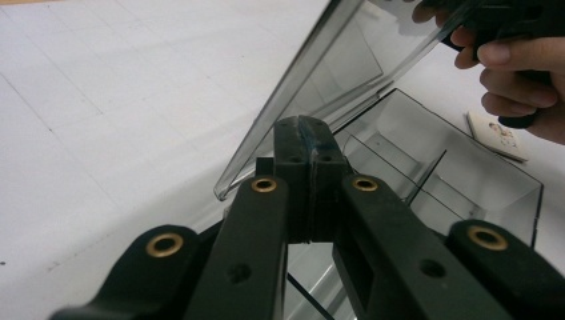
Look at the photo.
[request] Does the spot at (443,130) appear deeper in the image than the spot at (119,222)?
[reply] yep
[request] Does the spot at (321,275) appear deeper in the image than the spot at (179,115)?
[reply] nope
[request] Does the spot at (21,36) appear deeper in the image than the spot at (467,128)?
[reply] nope
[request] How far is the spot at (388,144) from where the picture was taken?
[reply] The photo places the spot at (388,144) at a depth of 256 mm.
